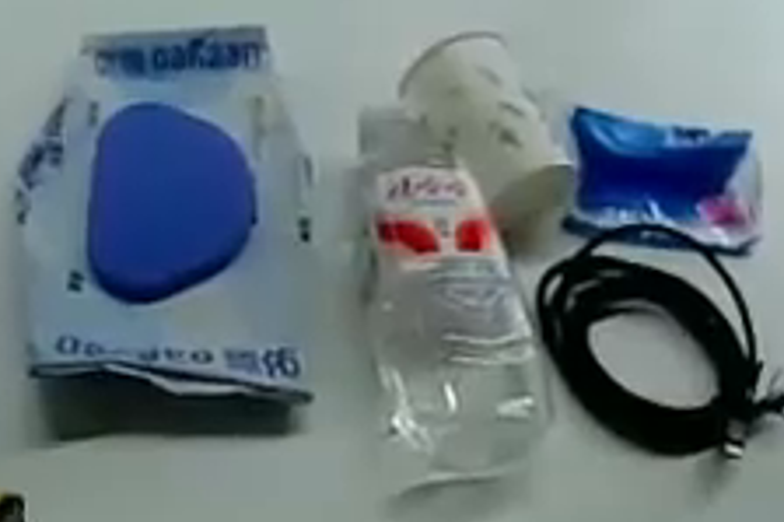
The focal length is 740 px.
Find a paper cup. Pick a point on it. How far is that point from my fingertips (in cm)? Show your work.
Where the fingertips would meet: pixel (408, 474), depth ≈ 12.4 cm
Paper cup: pixel (463, 85), depth ≈ 34.8 cm
Ahead = object depth - fingertip depth = 34.8 - 12.4 = 22.4 cm
Right of the fingertips ≈ 2.2 cm
Down from the fingertips ≈ -9.9 cm
Total distance = sqrt(ahead^2 + right^2 + down^2) = sqrt(22.4^2 + 2.2^2 + (-9.9)^2) = 24.6 cm
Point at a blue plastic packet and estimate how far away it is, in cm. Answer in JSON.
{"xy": [687, 180], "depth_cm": 42.5}
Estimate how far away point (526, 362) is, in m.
0.267
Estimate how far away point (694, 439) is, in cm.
29.4
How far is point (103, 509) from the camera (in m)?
0.215
